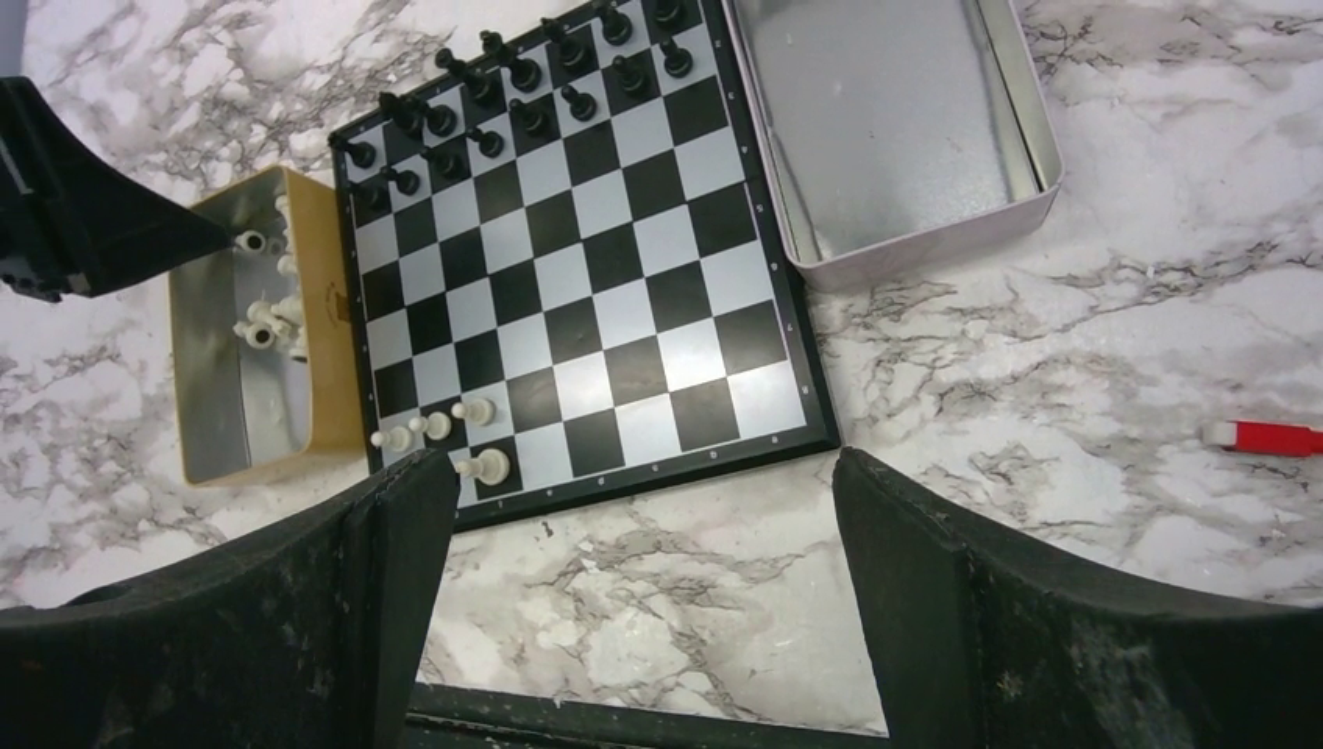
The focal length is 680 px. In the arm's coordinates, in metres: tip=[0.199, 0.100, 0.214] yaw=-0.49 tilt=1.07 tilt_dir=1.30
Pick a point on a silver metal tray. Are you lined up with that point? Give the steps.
Silver metal tray: pixel (907, 142)
Where the gripper would land, going straight down: (808, 475)
Offset right in the picture ≈ 0.057 m
Offset up in the picture ≈ 0.162 m
Picture right, in the arm's axes = (cos(yaw), sin(yaw)) = (cos(-0.49), sin(-0.49)) = (0.882, -0.471)
Picture up, in the arm's axes = (-sin(yaw), cos(yaw)) = (0.471, 0.882)
Move = offset right * picture right + offset up * picture up = 0.057 * (0.882, -0.471) + 0.162 * (0.471, 0.882) = (0.127, 0.116) m
Goal = tip + move = (0.199, 0.100) + (0.127, 0.116) = (0.326, 0.216) m
Distance to move = sqrt(0.127^2 + 0.116^2) = 0.172 m
Lined up (within 0.02 m)? 0.172 >= 0.02, so no
